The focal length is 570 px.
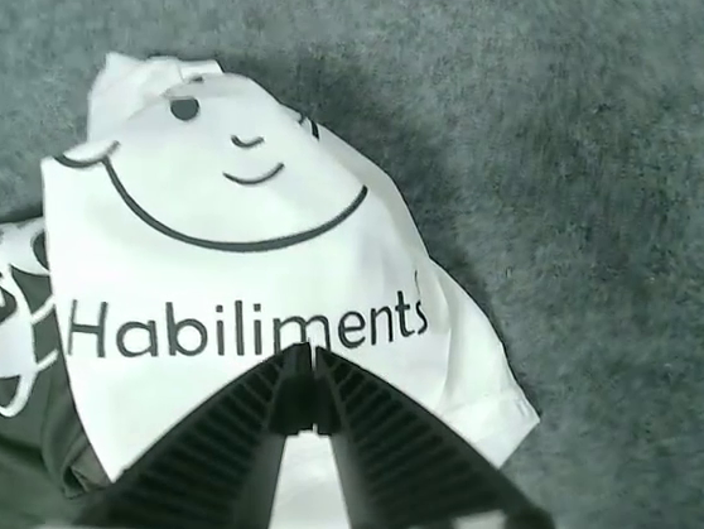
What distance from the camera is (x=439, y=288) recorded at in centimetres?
23.8

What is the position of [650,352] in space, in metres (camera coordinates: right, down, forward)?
(0.140, 0.041, 0.270)

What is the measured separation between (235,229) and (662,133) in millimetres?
211

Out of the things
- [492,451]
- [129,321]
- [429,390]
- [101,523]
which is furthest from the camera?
[492,451]

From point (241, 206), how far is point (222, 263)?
2.0 cm

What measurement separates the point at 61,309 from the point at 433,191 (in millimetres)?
172

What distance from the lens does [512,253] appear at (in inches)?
10.89

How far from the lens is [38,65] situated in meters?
0.303

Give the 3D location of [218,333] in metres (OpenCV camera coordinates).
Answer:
(-0.043, 0.022, 0.184)

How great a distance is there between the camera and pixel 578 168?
0.276 metres

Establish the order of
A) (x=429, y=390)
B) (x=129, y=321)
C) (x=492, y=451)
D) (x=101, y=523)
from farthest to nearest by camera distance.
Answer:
(x=492, y=451), (x=429, y=390), (x=129, y=321), (x=101, y=523)

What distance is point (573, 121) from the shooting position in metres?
0.277

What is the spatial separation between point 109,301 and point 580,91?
23.1 cm

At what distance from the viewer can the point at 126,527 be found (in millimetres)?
79

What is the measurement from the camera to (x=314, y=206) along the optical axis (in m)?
0.196

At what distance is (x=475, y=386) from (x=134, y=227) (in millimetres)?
162

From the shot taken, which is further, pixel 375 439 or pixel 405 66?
pixel 405 66

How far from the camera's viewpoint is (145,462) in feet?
0.300

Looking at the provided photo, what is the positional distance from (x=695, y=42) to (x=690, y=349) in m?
0.145

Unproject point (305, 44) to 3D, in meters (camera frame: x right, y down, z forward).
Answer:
(-0.023, -0.111, 0.289)

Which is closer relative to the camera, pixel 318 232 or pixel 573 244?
pixel 318 232

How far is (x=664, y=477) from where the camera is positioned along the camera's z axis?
0.268 meters

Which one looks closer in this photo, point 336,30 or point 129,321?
point 129,321
